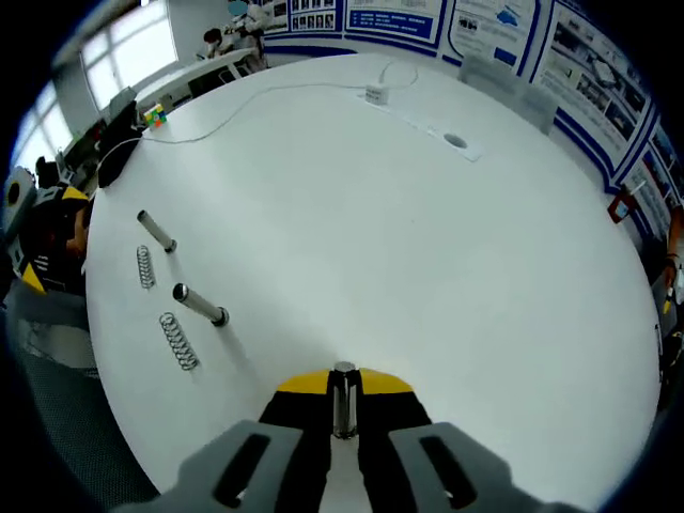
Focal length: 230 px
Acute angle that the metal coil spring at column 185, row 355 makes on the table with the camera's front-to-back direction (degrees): 47
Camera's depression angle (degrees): 61
